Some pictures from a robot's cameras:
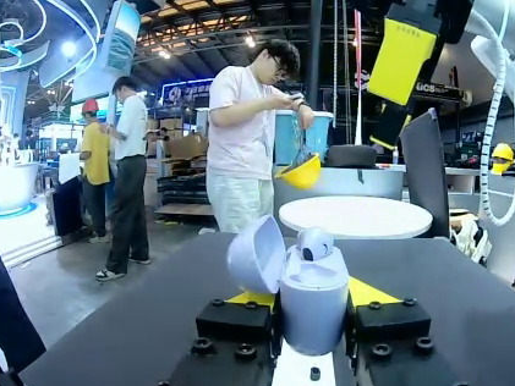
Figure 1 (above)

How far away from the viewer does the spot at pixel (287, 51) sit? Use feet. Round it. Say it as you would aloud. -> Four feet.
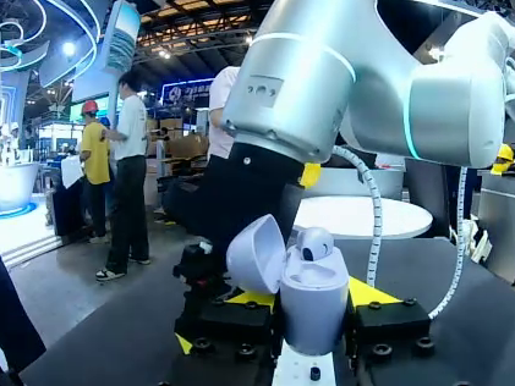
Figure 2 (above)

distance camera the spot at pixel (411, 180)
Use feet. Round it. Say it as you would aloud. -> Four feet.
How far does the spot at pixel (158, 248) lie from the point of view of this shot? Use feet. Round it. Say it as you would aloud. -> Eight feet.
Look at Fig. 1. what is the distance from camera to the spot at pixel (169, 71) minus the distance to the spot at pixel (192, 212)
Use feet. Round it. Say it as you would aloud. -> Nine feet.
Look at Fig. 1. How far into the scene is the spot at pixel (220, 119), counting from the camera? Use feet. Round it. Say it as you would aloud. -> Three feet.
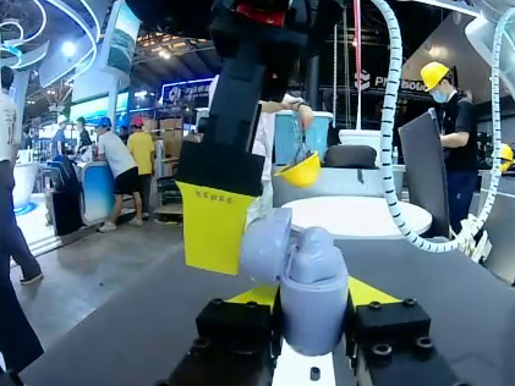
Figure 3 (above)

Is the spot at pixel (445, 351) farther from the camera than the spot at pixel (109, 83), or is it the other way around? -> The spot at pixel (109, 83).
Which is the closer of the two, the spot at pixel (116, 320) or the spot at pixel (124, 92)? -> The spot at pixel (116, 320).
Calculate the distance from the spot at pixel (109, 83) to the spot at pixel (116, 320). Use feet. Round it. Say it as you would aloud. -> Twelve feet.
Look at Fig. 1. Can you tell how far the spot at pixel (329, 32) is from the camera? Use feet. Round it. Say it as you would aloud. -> Fifteen feet.
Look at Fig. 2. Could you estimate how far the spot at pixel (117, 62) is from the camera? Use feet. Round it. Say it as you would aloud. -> Eight feet.
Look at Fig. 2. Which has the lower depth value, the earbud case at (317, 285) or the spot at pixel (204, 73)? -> The earbud case at (317, 285).
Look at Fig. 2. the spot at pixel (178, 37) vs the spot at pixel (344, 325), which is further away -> The spot at pixel (178, 37).
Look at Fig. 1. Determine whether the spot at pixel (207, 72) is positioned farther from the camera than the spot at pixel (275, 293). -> Yes.
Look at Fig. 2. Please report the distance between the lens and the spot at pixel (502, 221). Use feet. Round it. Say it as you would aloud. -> Four feet.
